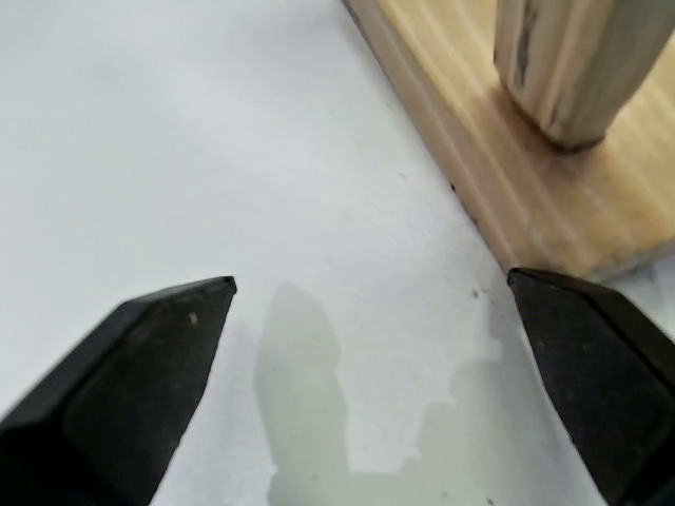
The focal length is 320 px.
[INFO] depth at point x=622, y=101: 7.4cm
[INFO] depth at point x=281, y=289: 12.2cm
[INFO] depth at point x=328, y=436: 10.2cm
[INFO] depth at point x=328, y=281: 12.1cm
